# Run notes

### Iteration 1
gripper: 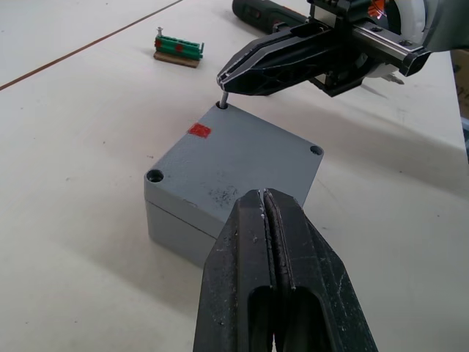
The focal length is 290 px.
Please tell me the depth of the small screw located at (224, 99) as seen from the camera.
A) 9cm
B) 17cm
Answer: B
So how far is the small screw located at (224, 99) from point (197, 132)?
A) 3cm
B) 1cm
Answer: A

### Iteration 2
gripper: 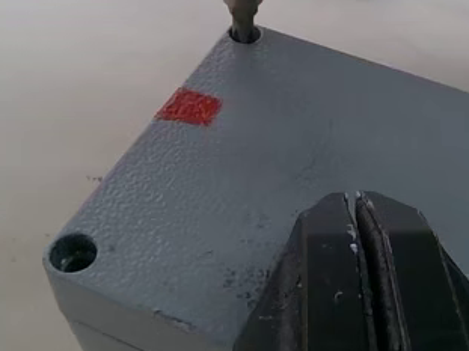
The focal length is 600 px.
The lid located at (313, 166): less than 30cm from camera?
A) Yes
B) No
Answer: A
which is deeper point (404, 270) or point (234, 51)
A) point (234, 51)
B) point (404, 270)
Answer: A
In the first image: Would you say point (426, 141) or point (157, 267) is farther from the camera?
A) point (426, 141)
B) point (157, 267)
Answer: A
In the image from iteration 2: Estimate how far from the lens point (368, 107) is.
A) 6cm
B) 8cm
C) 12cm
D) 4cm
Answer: C

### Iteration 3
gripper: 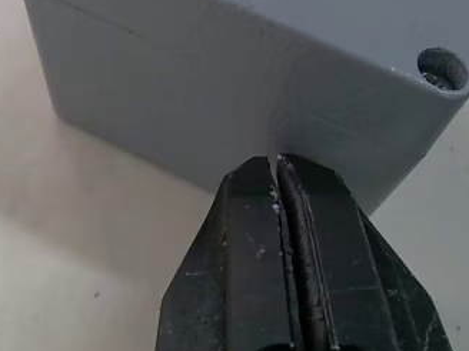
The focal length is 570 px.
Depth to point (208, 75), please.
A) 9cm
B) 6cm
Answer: A
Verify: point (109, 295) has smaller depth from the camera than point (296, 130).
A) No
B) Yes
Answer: A
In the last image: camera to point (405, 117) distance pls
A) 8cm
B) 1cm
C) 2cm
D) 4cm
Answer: A
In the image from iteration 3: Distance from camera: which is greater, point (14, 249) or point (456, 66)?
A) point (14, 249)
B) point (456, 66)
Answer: A
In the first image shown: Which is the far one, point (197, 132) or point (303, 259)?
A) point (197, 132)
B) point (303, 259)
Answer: A
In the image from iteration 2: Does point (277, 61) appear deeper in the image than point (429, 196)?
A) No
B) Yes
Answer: B
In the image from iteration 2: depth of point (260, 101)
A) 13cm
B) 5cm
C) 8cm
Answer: A
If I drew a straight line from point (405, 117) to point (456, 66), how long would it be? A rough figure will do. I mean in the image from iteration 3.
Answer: 1cm.
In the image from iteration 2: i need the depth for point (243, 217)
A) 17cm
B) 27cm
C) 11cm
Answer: C
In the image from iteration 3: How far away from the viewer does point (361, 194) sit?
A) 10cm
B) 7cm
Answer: A
